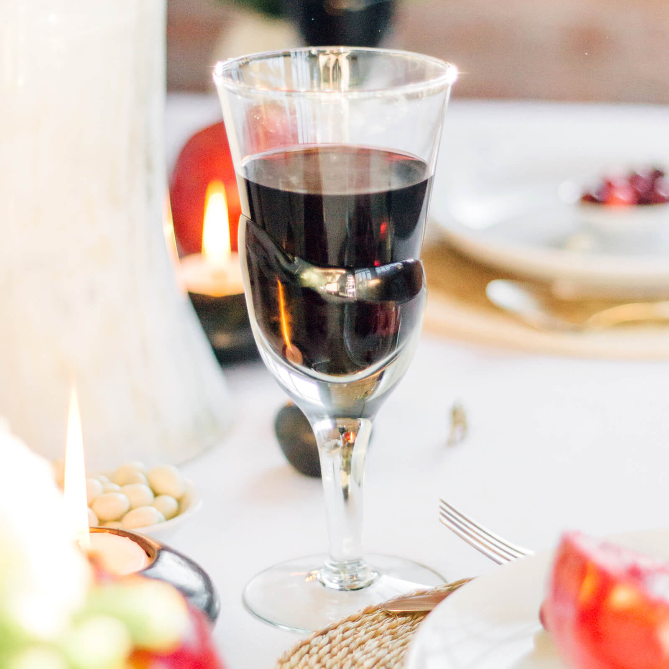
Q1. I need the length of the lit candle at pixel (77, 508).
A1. 0.054 meters.

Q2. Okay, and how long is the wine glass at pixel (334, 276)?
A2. 0.177 meters.

